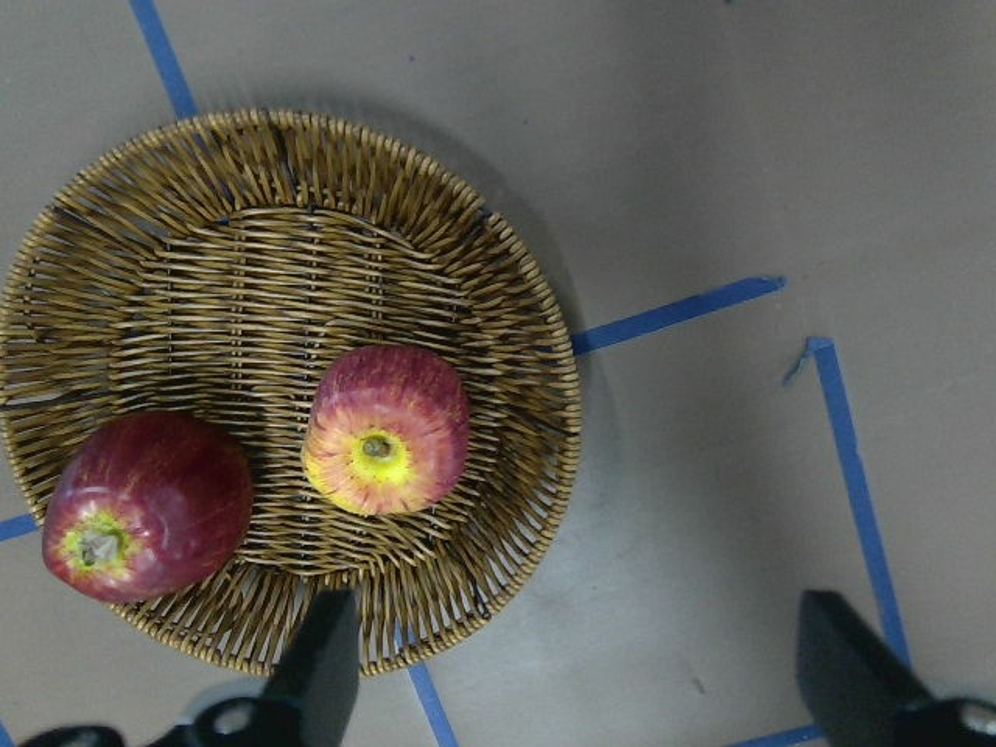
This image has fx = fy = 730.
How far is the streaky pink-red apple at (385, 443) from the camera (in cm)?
29.0
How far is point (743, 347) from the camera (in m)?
0.335
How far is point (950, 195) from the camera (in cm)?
31.5
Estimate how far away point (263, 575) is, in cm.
35.9
